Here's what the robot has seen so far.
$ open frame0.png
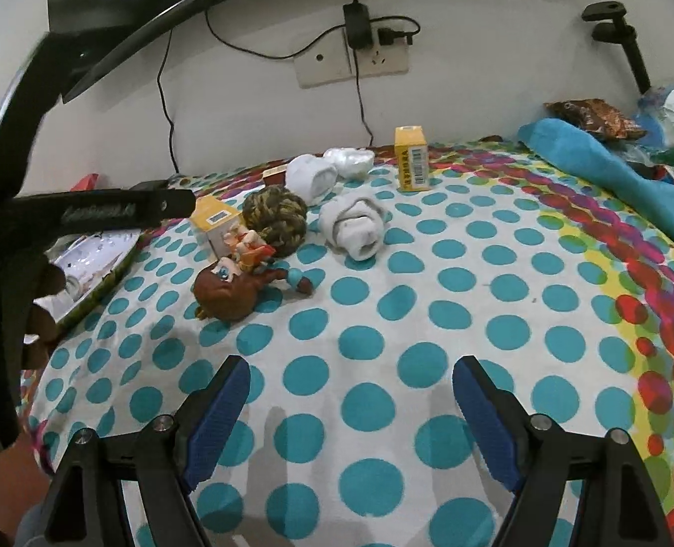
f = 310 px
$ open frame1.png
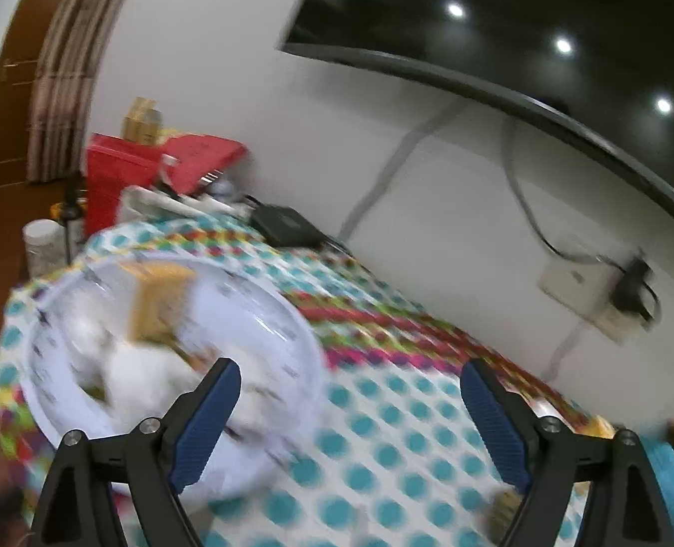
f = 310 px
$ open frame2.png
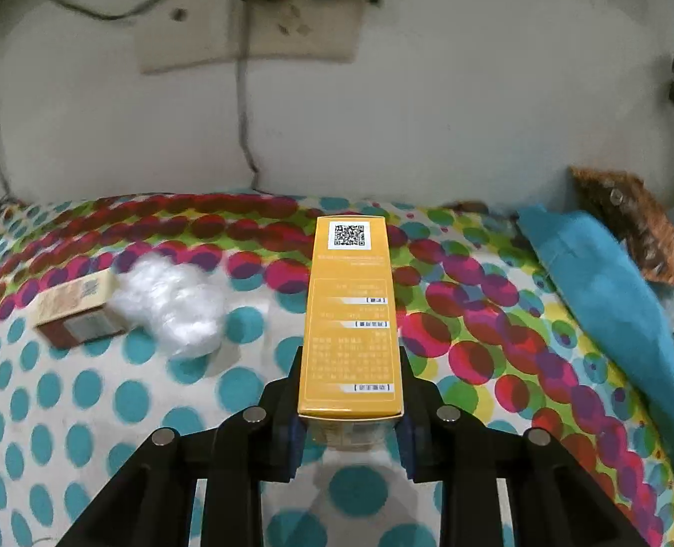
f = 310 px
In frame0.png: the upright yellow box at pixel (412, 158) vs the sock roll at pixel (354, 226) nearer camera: sock roll
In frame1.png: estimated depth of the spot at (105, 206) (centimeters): 38
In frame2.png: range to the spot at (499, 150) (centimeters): 22
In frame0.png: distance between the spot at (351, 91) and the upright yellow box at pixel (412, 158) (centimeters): 23
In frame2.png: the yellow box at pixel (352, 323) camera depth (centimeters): 9
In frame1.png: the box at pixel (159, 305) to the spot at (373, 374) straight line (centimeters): 20
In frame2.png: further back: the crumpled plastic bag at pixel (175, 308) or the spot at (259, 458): crumpled plastic bag at pixel (175, 308)
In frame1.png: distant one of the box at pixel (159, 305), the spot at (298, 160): spot at (298, 160)
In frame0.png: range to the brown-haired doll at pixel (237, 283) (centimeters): 18
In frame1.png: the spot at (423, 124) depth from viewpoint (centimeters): 41
